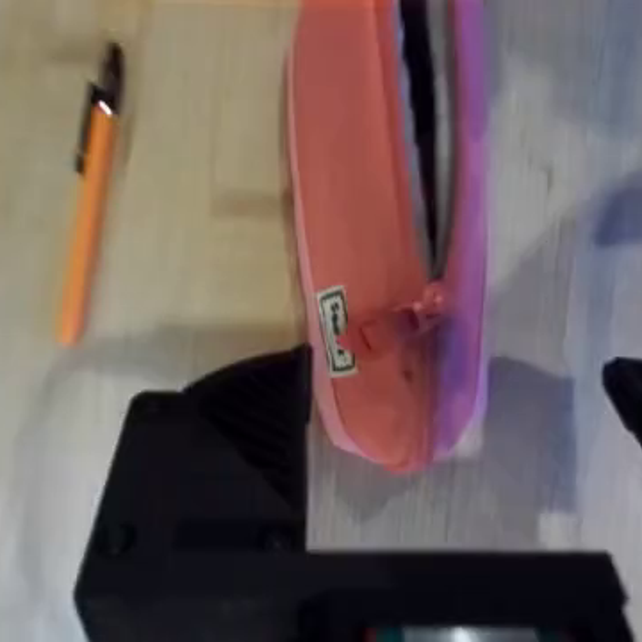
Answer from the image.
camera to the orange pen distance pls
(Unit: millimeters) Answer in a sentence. That's 309 mm.
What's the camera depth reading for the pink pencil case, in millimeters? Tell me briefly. 227 mm.
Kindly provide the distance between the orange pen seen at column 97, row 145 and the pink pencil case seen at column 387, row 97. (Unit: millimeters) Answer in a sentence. The distance is about 153 mm.
